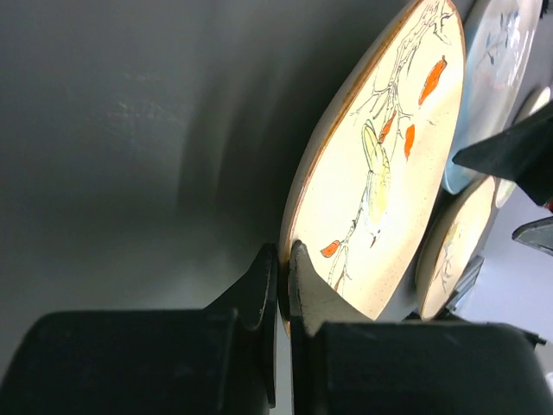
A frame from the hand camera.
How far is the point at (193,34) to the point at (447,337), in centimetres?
I'd say 11.1 centimetres.
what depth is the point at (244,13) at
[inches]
I'd estimate 4.7 inches.
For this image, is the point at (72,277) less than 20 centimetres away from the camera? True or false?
true
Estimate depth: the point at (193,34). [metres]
Somewhere near 0.108 metres.
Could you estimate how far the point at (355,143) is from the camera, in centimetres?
Roughly 16.9 centimetres from the viewpoint.
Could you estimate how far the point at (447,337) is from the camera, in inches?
1.3 inches.
